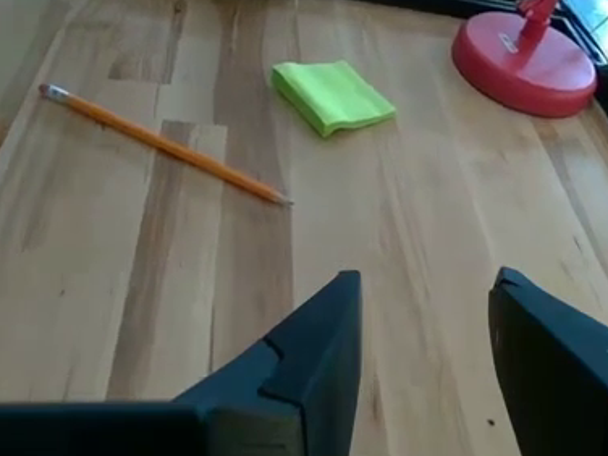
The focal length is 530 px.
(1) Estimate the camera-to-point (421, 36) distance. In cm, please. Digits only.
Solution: 52.0
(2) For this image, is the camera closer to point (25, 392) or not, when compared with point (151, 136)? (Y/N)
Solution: Y
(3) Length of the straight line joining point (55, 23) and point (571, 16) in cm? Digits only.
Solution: 52.4
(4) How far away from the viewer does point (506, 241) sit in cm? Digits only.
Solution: 36.0
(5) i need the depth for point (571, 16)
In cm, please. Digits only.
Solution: 56.3
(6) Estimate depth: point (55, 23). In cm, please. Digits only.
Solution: 43.6
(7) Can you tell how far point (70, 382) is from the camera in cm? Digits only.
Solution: 26.7
